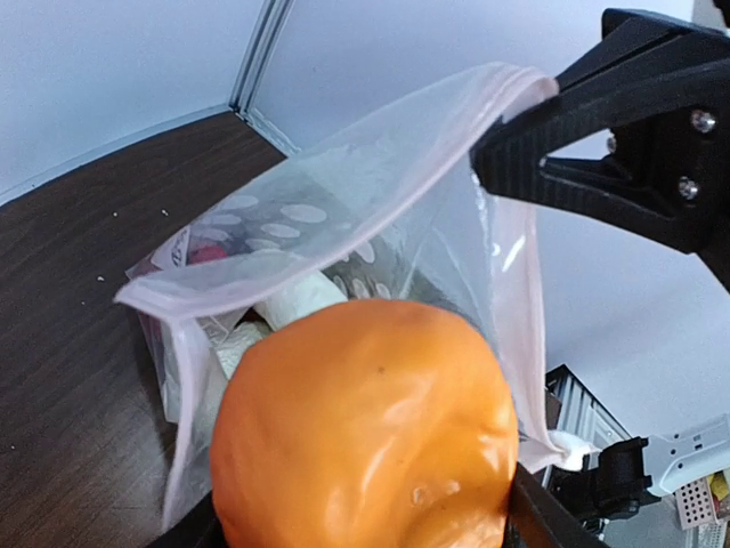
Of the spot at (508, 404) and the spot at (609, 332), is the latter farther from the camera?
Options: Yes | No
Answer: Yes
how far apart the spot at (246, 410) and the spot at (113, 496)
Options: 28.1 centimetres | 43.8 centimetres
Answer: 28.1 centimetres
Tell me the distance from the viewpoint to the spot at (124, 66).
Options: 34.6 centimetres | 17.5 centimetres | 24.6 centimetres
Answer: 34.6 centimetres
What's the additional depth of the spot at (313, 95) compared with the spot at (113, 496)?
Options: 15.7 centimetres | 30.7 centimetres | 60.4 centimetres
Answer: 30.7 centimetres
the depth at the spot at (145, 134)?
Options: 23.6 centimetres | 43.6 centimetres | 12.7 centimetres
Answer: 43.6 centimetres
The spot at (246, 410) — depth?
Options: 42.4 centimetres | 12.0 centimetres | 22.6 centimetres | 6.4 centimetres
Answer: 6.4 centimetres
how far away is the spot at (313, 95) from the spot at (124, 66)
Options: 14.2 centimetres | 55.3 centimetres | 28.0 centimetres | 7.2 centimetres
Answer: 28.0 centimetres
